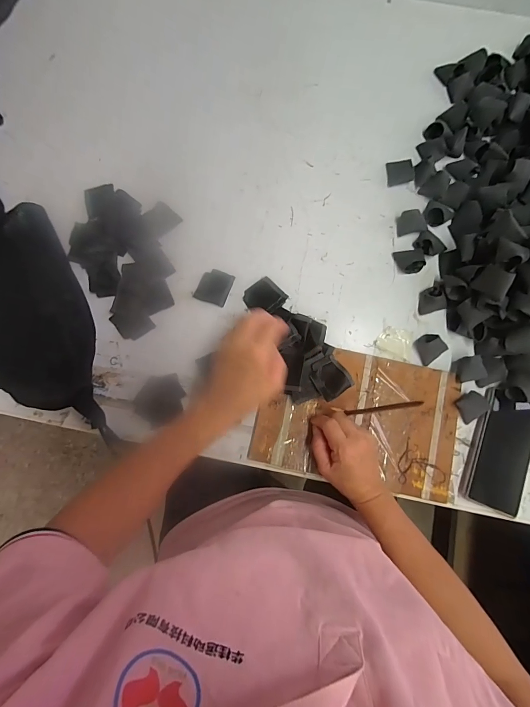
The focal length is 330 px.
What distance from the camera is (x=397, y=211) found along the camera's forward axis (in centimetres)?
53.1

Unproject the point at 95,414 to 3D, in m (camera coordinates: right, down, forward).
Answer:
(-0.239, 0.086, 0.470)

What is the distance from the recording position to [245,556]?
291 millimetres

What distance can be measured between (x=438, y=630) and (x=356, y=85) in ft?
2.424

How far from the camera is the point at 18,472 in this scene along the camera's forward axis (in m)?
1.217

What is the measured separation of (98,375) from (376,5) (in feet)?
2.624

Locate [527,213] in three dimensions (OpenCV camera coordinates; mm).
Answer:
(369, -196, 466)

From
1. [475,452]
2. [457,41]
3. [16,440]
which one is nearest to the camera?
[475,452]

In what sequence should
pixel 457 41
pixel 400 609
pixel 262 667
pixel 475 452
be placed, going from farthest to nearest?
pixel 457 41 → pixel 475 452 → pixel 400 609 → pixel 262 667

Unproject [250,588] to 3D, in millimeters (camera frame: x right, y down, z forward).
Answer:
(-11, 184, 260)

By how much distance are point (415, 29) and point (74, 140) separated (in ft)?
2.053

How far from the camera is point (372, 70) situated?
56.9 cm

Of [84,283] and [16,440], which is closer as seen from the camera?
[84,283]

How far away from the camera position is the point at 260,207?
53.2cm

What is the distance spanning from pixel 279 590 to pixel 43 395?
38.6 cm

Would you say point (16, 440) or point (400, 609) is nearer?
point (400, 609)

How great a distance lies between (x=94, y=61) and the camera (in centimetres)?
57.6

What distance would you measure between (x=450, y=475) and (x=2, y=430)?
148.1 cm

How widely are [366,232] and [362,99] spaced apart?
9.57 inches

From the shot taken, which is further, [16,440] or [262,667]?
[16,440]

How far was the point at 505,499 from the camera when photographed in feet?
1.458

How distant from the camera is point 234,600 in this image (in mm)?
248

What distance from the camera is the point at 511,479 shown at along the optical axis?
45.3 cm
